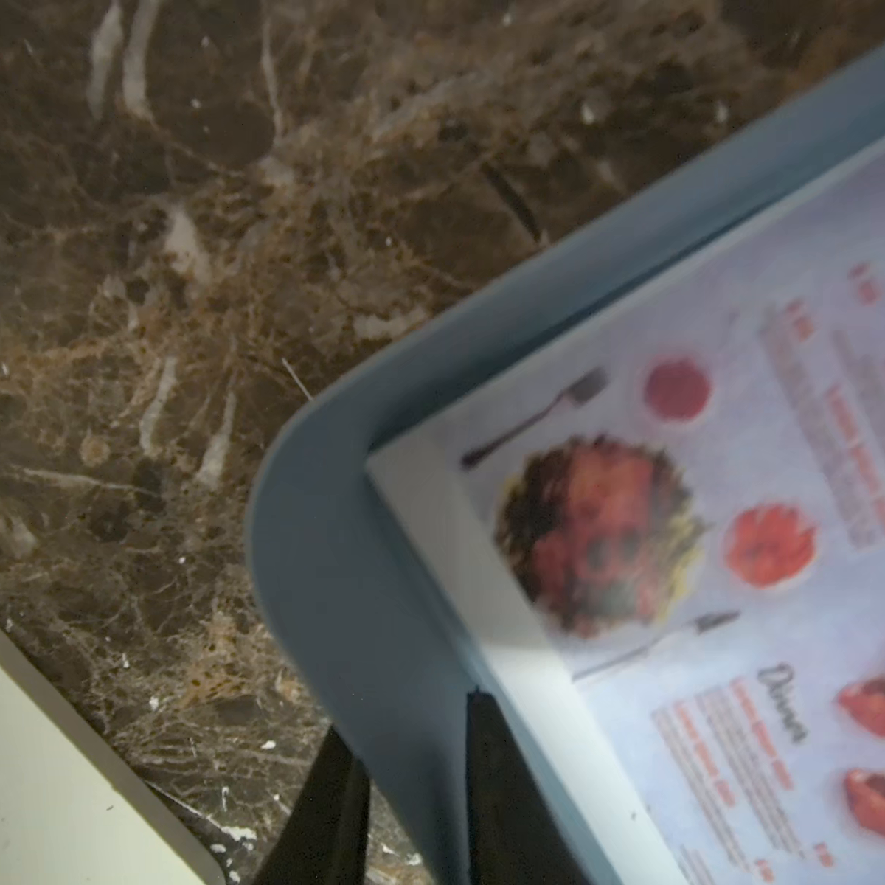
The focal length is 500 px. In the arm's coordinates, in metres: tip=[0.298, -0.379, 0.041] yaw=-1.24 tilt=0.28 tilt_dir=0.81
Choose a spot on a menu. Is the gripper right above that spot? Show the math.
Menu: pixel (768, 521)
Where the gripper would land: (416, 722)
Error right in the image ≈ 0.065 m
Error up in the image ≈ 0.036 m
Image right, in the arm's axes = (cos(yaw), sin(yaw)) = (cos(-1.24), sin(-1.24)) = (0.325, -0.946)
Image up, in the arm's axes = (-sin(yaw), cos(yaw)) = (0.946, 0.325)
Move = error right · image right + error up · image up = 0.065 · (0.325, -0.946) + 0.036 · (0.946, 0.325) = (0.055, -0.050) m
Goal = tip + move = (0.298, -0.379) + (0.055, -0.050) = (0.353, -0.429) m
Distance to move = √(0.055² + (-0.050)²) = 0.074 m
Lined up (within 0.02 m)? 0.074 ≥ 0.02, so no
